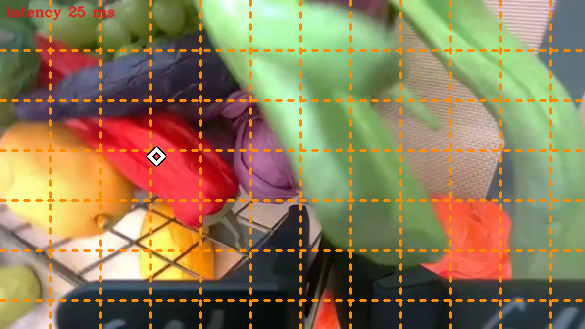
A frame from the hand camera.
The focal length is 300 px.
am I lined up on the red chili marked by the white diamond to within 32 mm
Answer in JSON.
{"value": false}
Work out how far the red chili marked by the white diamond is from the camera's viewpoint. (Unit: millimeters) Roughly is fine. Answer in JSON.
{"value_mm": 128}
